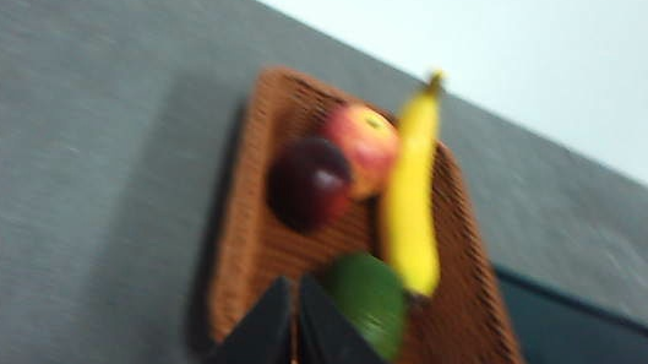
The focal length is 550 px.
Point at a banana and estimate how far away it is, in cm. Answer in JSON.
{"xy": [413, 193], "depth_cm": 43.3}
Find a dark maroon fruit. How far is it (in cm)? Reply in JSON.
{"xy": [308, 182], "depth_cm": 37.5}
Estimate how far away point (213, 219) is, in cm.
38.9
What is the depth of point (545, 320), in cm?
48.7
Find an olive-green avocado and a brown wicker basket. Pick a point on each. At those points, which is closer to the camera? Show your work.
Olive-green avocado: pixel (369, 299), depth ≈ 31.5 cm
Brown wicker basket: pixel (469, 353), depth ≈ 35.3 cm
Compare the depths: 31.5 < 35.3
Closer to the camera: olive-green avocado
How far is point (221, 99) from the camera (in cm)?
50.5
